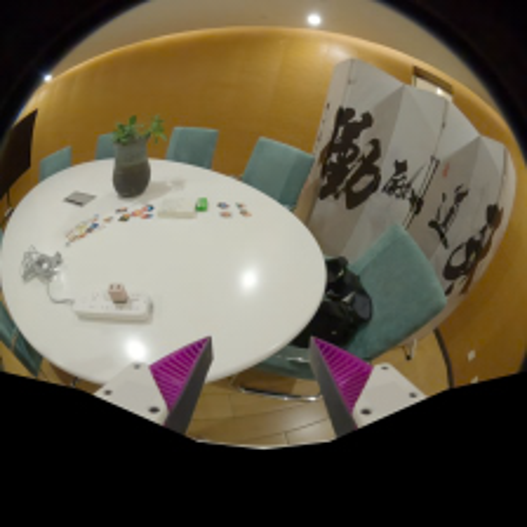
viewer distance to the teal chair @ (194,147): 149.8 centimetres
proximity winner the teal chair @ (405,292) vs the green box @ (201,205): The teal chair
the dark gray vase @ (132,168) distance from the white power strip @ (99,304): 63.2 centimetres
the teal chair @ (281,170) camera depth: 130.3 centimetres
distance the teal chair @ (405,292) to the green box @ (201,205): 84.2 centimetres
